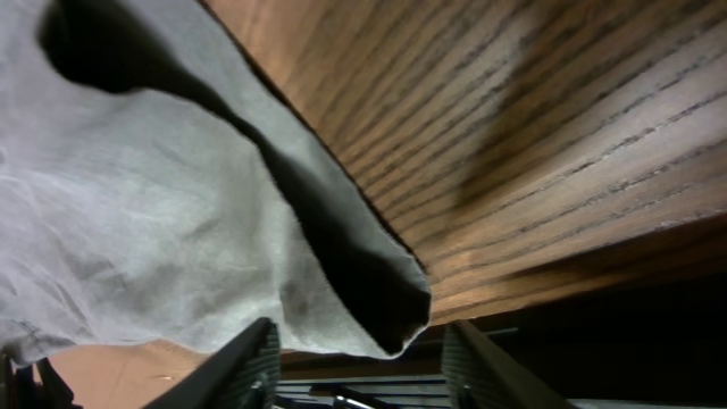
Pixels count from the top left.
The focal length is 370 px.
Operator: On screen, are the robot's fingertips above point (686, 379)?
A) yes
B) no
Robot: A) yes
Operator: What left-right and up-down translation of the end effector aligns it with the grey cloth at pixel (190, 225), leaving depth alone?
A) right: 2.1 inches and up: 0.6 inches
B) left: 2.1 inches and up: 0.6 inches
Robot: B) left: 2.1 inches and up: 0.6 inches
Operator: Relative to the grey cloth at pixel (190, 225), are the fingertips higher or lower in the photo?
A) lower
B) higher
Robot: A) lower
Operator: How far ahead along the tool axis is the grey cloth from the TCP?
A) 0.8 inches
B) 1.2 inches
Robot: B) 1.2 inches
